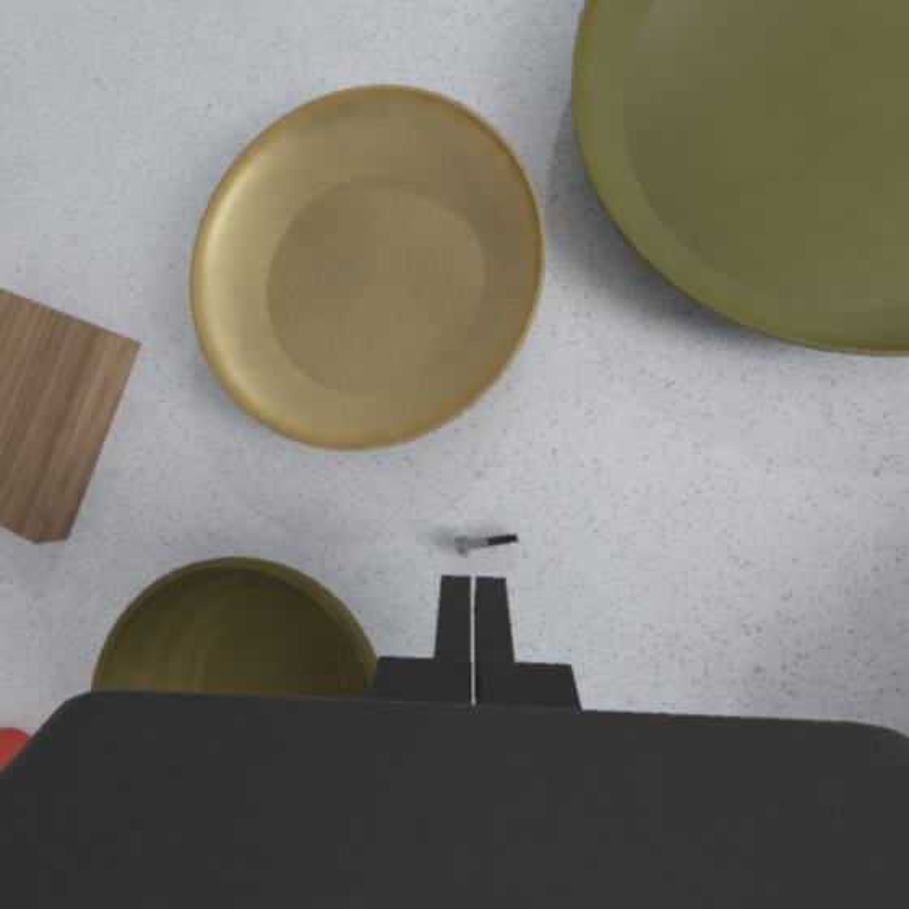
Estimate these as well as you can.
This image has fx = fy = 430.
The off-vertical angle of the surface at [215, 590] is 51 deg.
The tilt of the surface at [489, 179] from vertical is 62 deg.
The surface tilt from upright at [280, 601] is 63 deg.
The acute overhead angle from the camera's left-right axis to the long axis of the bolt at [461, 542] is 10 deg.
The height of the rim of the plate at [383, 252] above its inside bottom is 15 mm.
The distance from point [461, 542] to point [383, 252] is 115 mm.
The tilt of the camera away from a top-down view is 10 deg.
